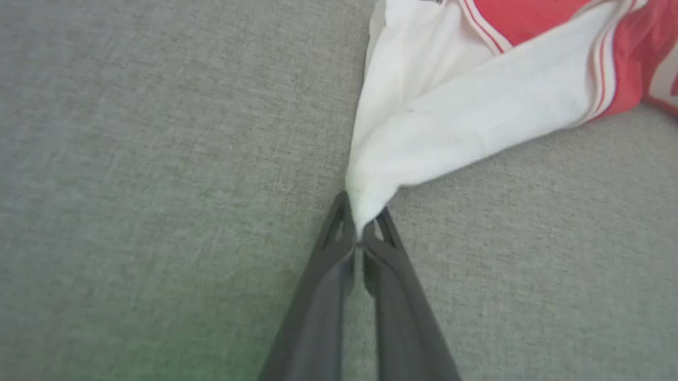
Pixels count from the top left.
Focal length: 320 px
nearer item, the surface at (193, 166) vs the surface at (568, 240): surface at (193, 166)
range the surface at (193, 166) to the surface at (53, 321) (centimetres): 5.3
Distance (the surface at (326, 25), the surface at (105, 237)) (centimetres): 11.8
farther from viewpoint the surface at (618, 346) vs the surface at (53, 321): surface at (618, 346)
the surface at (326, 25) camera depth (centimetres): 14.0
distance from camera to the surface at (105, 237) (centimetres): 8.9
